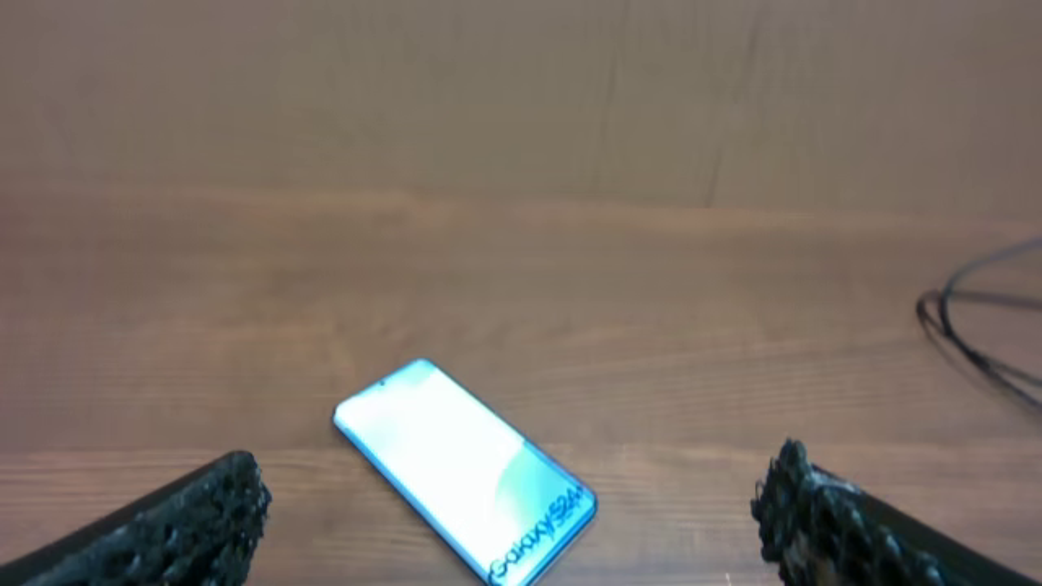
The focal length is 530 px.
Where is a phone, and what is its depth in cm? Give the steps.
Pixel: (497, 497)
Edges: (417, 512), (505, 423)
Size in pixels = √((505 - 417)² + (512 - 423)²) = 125 px
Real size ≈ 7.4 cm
Distance = focal length × real size / size in pixels = 530 × 7.4 / 125 = 31.4 cm
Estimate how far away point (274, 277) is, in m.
0.454
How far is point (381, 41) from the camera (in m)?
0.530
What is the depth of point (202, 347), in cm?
37.7
